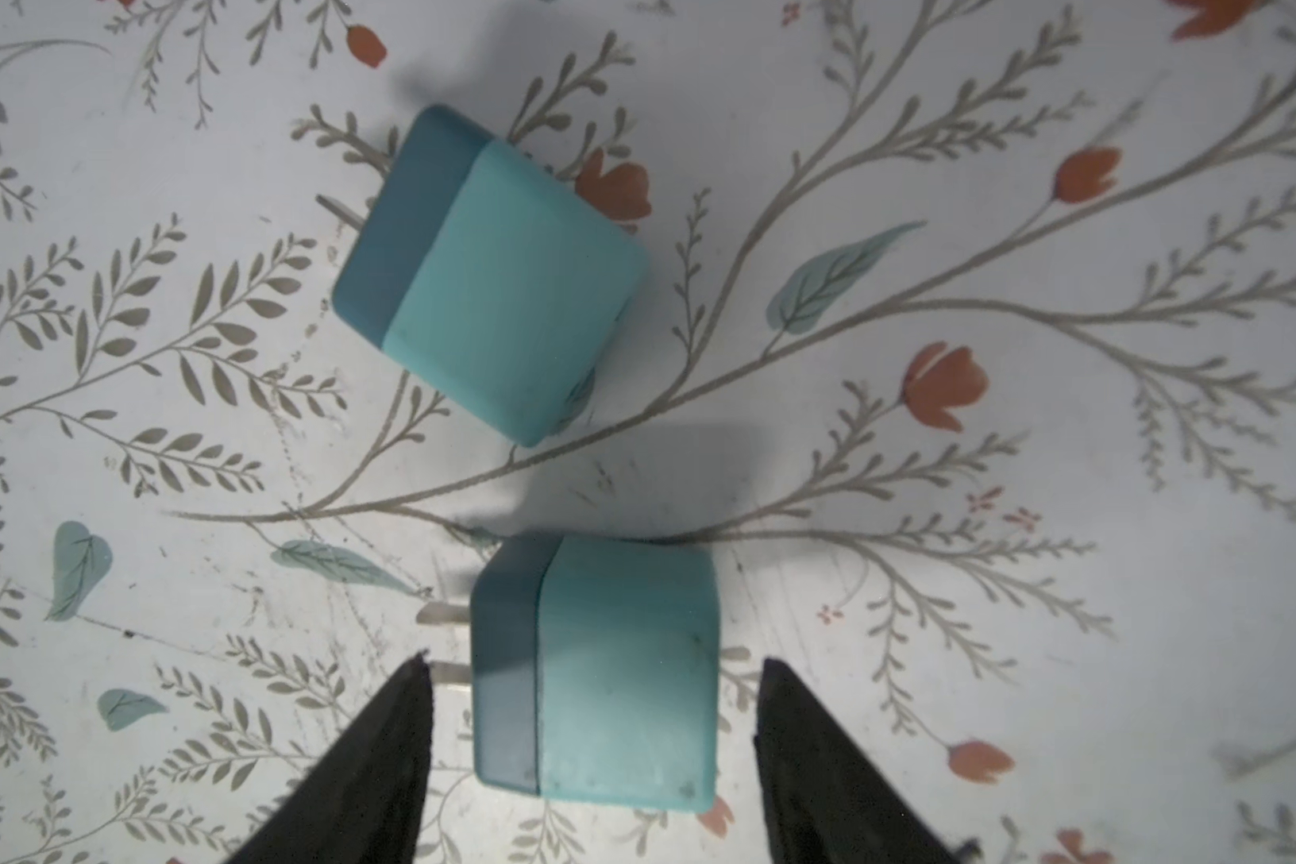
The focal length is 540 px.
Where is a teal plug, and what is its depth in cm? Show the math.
Pixel: (487, 282)
Endpoints: (375, 199), (599, 354)
Size in pixels = √((599 − 375)² + (354 − 199)²) = 272 px
Physical size ≈ 4.6 cm
Depth = focal length × physical size / size in pixels = 540 × 4.6 / 272 = 9.1 cm
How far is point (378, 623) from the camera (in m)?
0.13
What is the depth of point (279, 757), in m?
0.14
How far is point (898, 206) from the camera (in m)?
0.10
